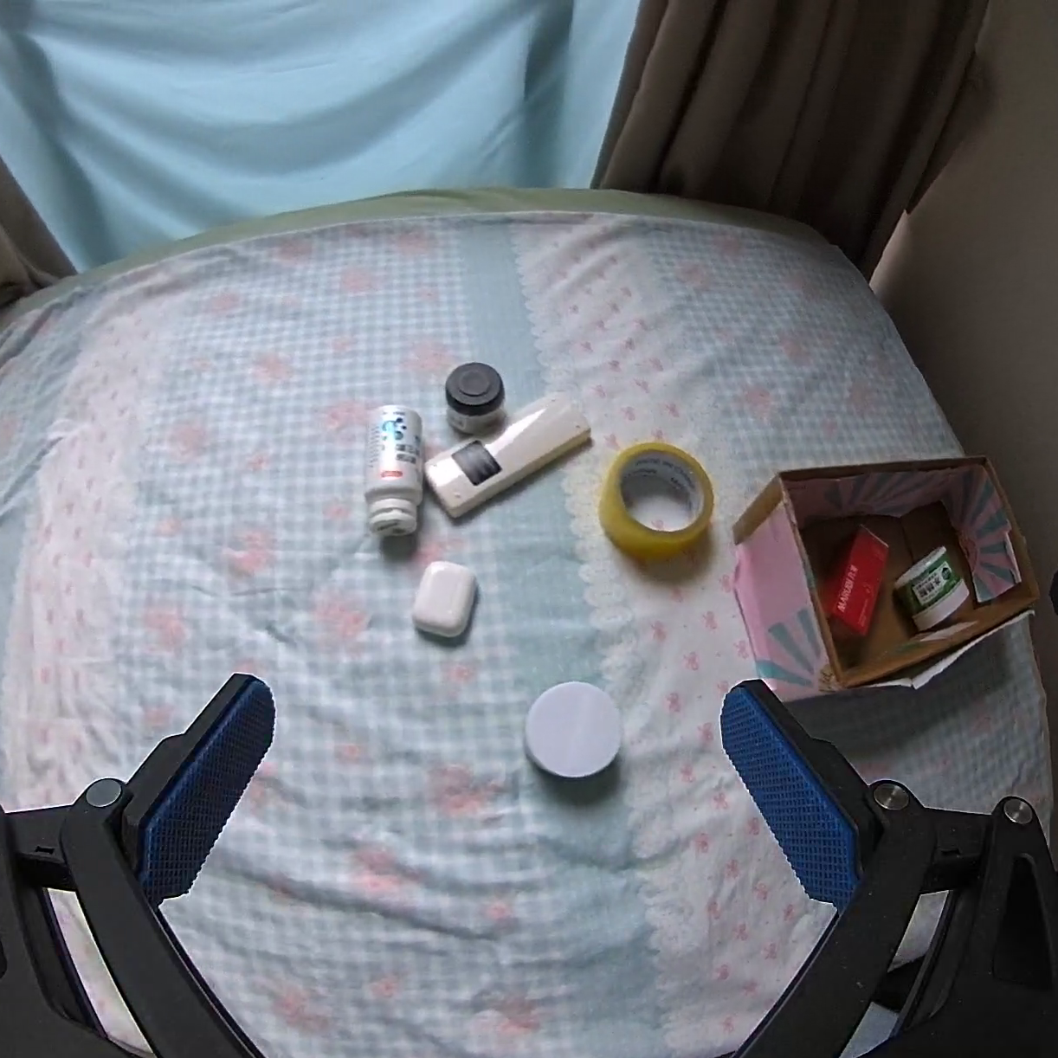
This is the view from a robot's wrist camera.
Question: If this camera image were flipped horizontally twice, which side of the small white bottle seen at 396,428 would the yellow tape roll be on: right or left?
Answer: Right

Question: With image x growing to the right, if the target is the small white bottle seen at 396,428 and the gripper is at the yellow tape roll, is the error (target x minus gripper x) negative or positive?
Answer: Negative

